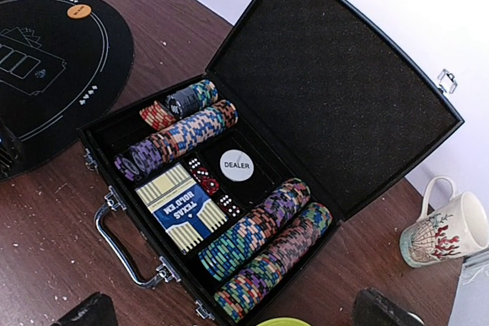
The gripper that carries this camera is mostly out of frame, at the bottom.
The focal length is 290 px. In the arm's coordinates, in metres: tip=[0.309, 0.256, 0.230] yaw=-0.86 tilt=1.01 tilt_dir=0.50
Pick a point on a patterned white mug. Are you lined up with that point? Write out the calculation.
Patterned white mug: at (455, 231)
Where the gripper would land if lowered vertically: (171, 316)
Gap right in the picture ≈ 0.363 m
Gap up in the picture ≈ 0.072 m
Picture right, in the arm's axes = (cos(yaw), sin(yaw)) = (cos(-0.86), sin(-0.86)) = (0.652, -0.758)
Picture up, in the arm's axes = (-sin(yaw), cos(yaw)) = (0.758, 0.652)
Move = gap right × picture right + gap up × picture up = 0.363 × (0.652, -0.758) + 0.072 × (0.758, 0.652) = (0.291, -0.228) m
New position = tip + move = (0.309, 0.256) + (0.291, -0.228) = (0.600, 0.028) m
Distance to move = √(0.291² + (-0.228)²) = 0.370 m
Lined up (within 0.02 m)? 0.370 ≥ 0.02, so no
